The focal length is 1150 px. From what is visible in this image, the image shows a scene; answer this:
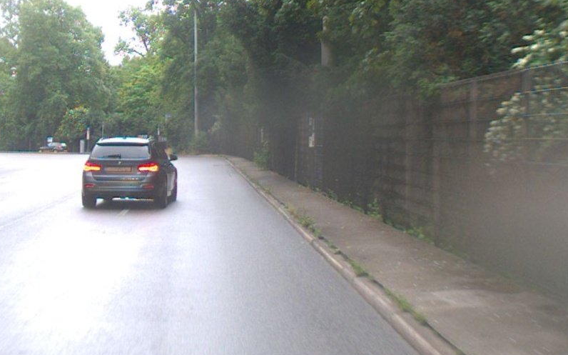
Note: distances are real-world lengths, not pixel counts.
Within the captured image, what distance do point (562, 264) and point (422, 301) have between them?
209 cm

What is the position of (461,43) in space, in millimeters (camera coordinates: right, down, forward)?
(2321, -1684, 15247)

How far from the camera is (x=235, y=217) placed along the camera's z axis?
21.4 m

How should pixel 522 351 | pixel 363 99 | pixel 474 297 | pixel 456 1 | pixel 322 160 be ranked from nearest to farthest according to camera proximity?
pixel 522 351
pixel 474 297
pixel 456 1
pixel 363 99
pixel 322 160

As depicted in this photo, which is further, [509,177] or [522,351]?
[509,177]

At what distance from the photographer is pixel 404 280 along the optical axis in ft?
36.9

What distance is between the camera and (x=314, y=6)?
2992cm

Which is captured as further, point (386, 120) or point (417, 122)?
point (386, 120)

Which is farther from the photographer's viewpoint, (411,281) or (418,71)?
(418,71)

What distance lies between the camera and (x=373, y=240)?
15328mm

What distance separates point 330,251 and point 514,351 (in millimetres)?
7394

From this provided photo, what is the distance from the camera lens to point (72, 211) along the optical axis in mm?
22848

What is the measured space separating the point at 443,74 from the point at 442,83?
22 cm

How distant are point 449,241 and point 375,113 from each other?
16.2ft

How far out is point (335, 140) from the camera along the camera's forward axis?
2551cm

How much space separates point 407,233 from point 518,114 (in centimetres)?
354

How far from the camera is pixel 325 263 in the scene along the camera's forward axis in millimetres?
13916

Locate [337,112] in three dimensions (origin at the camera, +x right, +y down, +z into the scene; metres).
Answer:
(1.16, -1.35, 25.06)

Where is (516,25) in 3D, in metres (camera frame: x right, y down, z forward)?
(3.01, -1.87, 15.07)

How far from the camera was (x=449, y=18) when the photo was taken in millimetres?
15215

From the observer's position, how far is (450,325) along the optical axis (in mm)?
8697

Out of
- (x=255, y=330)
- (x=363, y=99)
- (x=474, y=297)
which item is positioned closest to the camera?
(x=255, y=330)

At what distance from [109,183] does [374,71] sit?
5.80 meters
